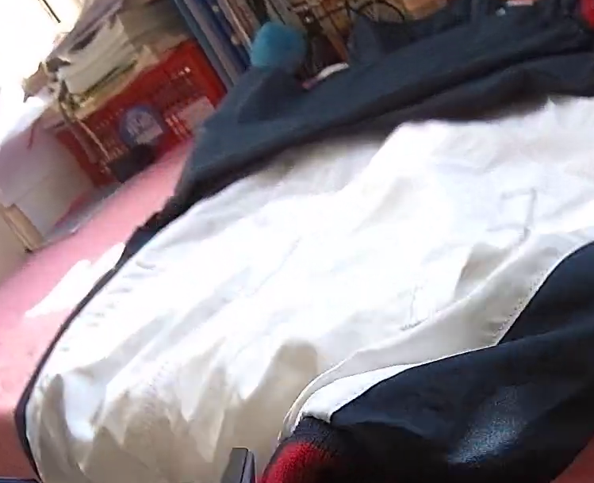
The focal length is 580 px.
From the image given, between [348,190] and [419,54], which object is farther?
[419,54]

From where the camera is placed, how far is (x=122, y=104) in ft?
3.060

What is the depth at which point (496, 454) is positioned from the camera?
0.404 ft

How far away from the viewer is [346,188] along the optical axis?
1.215 ft

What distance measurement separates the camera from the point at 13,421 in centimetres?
40.5

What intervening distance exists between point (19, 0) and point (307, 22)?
67.2cm

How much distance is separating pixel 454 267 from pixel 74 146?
0.951m

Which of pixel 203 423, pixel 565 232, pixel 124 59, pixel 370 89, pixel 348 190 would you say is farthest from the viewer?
pixel 124 59

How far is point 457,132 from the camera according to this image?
1.113 feet

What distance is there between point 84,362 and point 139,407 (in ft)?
0.242

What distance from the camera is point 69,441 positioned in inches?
12.45

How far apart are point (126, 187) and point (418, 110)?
61.8 cm

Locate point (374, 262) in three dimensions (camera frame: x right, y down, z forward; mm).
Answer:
(35, 9, 267)

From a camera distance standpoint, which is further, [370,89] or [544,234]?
[370,89]

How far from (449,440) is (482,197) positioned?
0.163m

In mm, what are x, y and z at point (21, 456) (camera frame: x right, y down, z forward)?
(-231, 173, 435)

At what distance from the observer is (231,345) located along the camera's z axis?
27.3 cm

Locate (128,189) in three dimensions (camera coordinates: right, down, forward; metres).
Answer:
(-0.250, -0.081, 0.868)

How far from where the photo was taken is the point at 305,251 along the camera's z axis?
32.1 centimetres

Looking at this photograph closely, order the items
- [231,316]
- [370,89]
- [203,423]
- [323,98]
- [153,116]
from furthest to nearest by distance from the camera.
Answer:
1. [153,116]
2. [323,98]
3. [370,89]
4. [231,316]
5. [203,423]

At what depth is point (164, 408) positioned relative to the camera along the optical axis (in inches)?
10.71

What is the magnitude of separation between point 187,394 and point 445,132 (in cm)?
21.0
